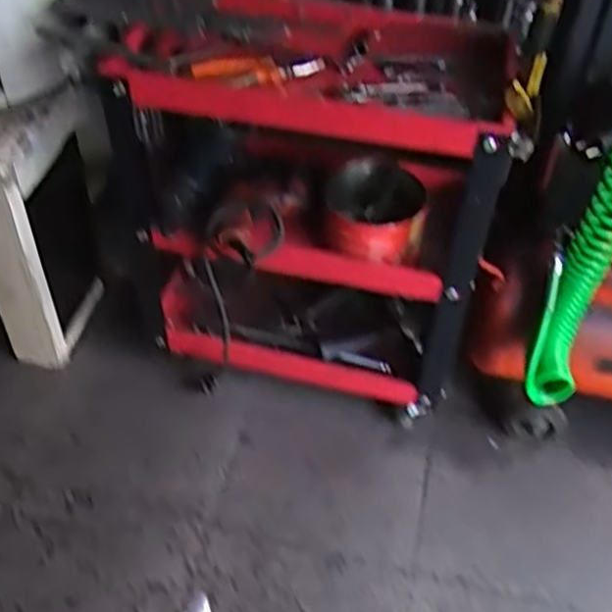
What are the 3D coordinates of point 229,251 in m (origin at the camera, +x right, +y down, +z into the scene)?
(-0.101, -0.073, 1.025)

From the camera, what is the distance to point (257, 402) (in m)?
1.190

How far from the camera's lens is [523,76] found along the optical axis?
910 mm

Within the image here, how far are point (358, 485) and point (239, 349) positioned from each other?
27.6cm

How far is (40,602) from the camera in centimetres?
105.2

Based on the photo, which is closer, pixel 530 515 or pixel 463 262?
pixel 463 262

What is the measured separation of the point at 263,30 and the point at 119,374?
1.995 feet

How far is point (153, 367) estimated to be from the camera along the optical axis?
4.116ft

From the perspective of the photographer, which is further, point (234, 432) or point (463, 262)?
point (234, 432)

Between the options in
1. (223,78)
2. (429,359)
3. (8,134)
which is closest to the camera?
(223,78)

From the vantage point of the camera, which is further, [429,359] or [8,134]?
[429,359]

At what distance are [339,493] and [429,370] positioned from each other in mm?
233

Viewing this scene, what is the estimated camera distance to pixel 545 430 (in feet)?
3.845

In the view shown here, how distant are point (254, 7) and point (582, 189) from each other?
0.527 meters

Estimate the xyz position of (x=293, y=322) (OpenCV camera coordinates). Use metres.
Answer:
(-0.020, 0.026, 1.242)

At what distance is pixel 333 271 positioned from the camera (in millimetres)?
1041

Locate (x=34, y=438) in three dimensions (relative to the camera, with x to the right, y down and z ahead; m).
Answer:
(-0.425, 0.209, 1.206)

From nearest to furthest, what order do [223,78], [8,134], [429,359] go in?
[223,78] → [8,134] → [429,359]

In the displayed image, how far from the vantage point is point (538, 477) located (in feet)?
3.792

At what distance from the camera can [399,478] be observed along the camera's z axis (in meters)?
1.173

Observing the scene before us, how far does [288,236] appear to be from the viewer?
1184 millimetres

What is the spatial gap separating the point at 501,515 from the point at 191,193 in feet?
2.132

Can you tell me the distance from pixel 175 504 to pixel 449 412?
44.7 centimetres
